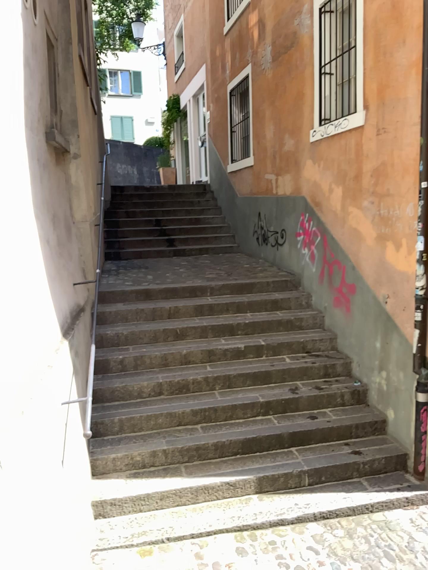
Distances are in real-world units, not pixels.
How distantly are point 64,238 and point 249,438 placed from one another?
2491 millimetres

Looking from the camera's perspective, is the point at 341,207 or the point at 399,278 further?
the point at 341,207

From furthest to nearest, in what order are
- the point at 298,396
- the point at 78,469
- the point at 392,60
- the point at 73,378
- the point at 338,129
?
1. the point at 338,129
2. the point at 298,396
3. the point at 392,60
4. the point at 73,378
5. the point at 78,469

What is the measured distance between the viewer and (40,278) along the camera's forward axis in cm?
311

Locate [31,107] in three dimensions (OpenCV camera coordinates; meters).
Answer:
(-1.27, -1.23, 3.31)

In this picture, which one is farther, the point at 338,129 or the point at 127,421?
the point at 338,129

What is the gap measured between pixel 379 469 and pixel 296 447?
696mm

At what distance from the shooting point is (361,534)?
10.7 ft

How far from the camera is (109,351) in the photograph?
15.2 ft

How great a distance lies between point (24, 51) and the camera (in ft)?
9.91

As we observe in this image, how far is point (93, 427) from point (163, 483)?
2.58 ft

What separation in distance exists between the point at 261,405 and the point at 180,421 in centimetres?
75

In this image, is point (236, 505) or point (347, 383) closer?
point (236, 505)

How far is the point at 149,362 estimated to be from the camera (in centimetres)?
458

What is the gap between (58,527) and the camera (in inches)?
94.8

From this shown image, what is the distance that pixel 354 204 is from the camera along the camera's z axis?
15.0 ft

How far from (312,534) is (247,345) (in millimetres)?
1990

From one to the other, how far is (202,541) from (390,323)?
2.28 m

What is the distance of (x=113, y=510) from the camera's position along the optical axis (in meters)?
3.46

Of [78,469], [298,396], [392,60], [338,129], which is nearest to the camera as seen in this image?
[78,469]

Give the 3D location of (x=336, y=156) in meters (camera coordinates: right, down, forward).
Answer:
(1.25, -1.31, 4.88)

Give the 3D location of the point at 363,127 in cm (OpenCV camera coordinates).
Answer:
(136, -144, 437)

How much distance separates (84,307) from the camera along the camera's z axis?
468 cm
